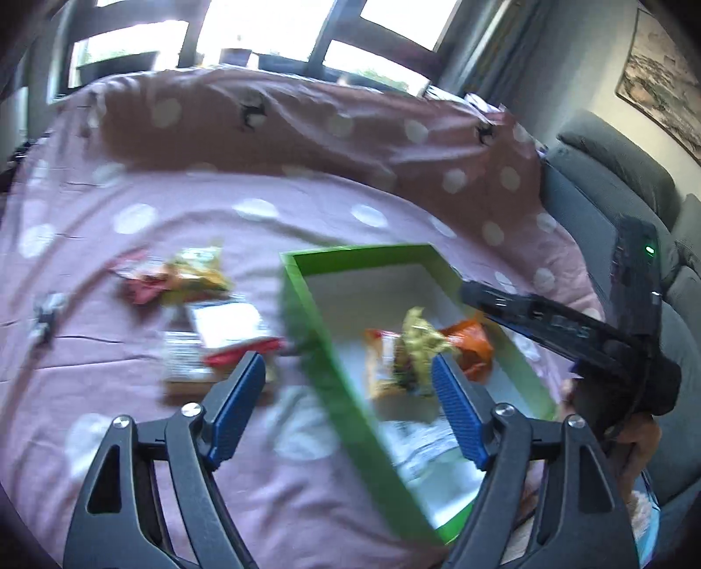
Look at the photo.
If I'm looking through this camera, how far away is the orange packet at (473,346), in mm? I'd say 250 millimetres.
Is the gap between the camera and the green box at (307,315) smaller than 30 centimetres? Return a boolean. true
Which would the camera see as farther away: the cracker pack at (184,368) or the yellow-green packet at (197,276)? The yellow-green packet is further.
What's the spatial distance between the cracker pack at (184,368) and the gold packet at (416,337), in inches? 8.0 inches
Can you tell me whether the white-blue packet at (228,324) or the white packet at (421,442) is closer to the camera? the white packet
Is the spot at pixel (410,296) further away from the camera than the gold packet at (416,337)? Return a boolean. true
